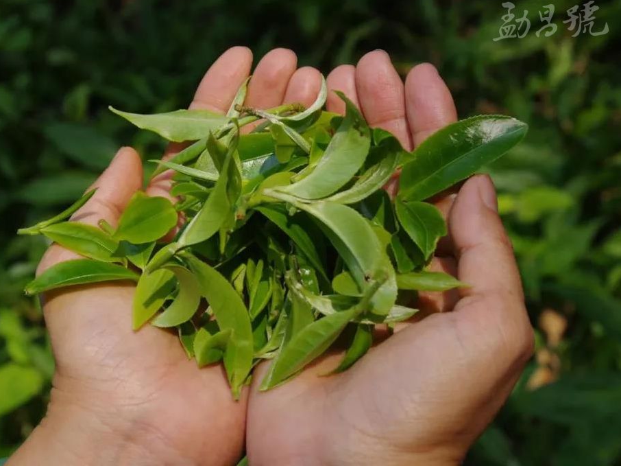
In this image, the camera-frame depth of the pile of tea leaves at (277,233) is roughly 41.3 cm.
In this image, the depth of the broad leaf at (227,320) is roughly 39.3 cm.
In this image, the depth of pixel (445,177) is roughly 40.1 cm.
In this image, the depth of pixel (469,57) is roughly 61.7 cm.
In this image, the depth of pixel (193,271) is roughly 38.6 cm.
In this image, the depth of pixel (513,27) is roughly 61.9 cm.
